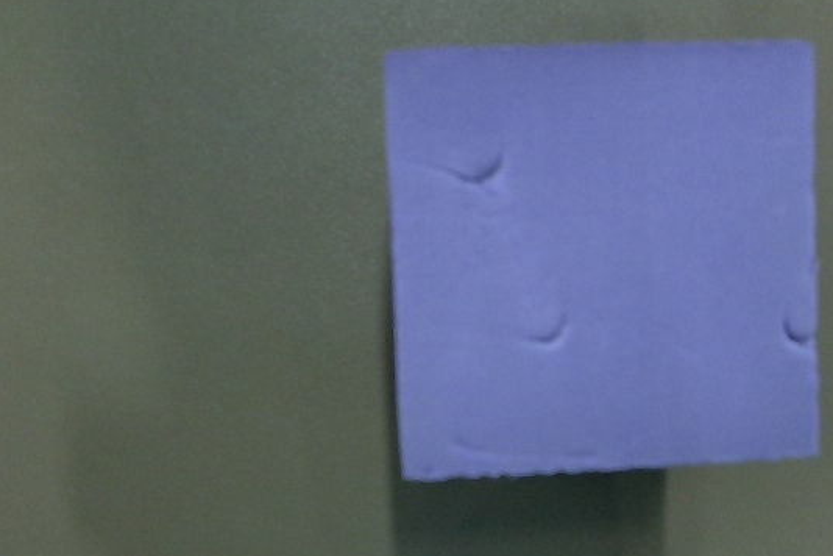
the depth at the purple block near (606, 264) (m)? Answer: 0.102 meters
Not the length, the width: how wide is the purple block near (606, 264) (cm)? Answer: 6.0 centimeters
